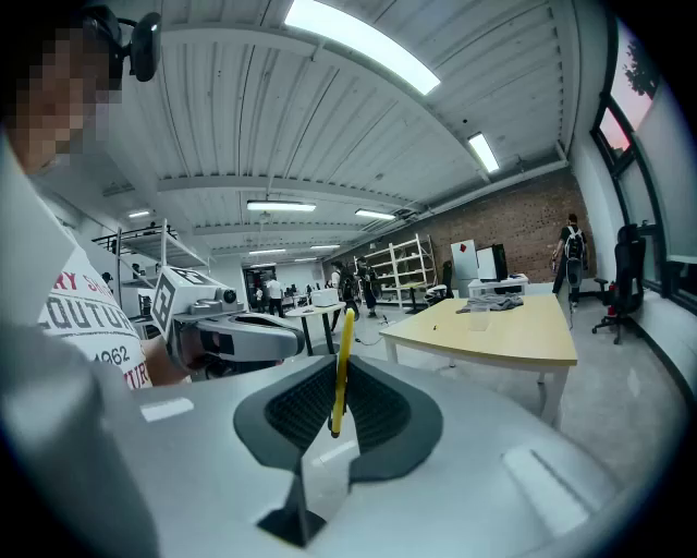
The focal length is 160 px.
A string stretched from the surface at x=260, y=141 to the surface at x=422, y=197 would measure 392 cm.
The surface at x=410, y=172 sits 277 cm from the camera.
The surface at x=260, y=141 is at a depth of 156 cm.
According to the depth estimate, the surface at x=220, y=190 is 199 cm from the camera.
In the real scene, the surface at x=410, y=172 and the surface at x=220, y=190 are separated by 333 cm, point to point.
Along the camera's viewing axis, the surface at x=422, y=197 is 393 cm out.
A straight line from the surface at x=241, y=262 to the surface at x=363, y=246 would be 418 cm long.
